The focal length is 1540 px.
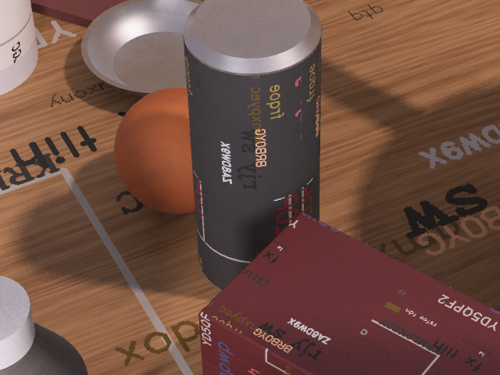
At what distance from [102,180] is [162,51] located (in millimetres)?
93

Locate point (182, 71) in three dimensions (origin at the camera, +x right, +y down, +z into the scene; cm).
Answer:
(-3.4, -5.8, 76.9)

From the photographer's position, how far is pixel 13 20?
29.35 inches

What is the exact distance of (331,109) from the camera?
0.75 meters

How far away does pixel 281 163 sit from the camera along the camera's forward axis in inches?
23.83

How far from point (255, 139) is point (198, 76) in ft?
0.11

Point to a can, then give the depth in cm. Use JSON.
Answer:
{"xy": [251, 125], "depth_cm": 58.8}

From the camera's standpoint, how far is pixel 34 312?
0.66 metres

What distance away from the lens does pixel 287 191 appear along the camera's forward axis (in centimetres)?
61.8

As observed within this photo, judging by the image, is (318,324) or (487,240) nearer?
(318,324)

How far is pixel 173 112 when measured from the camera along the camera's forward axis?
66.8 cm

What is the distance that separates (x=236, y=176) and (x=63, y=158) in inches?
5.84

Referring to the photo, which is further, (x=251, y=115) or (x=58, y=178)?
(x=58, y=178)

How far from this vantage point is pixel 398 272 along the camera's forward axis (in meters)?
0.57

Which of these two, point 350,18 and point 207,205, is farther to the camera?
point 350,18

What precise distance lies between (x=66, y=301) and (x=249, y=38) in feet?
0.52

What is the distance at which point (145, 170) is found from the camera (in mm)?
668

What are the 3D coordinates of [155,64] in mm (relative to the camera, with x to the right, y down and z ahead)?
(-47, -62, 774)
